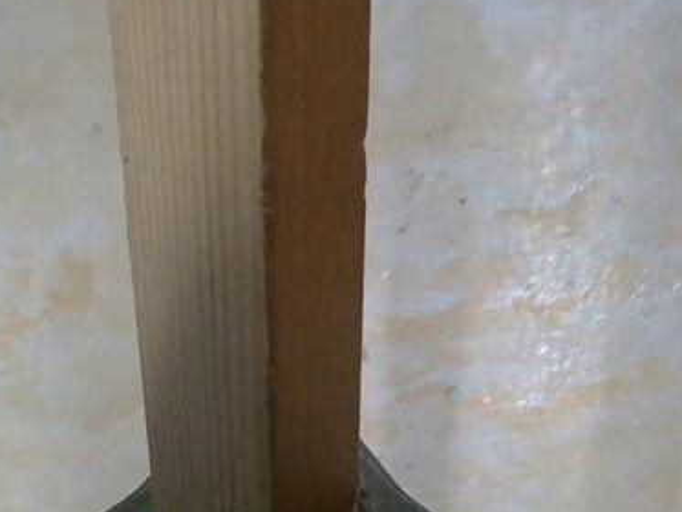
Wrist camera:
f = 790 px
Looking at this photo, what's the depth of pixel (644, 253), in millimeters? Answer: 222
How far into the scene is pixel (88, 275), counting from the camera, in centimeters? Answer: 23.0
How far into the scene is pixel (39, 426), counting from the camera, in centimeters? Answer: 24.6
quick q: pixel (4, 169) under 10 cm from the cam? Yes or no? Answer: No.
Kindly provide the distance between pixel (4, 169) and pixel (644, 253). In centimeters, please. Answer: 18.0
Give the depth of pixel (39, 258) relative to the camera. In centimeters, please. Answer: 22.9
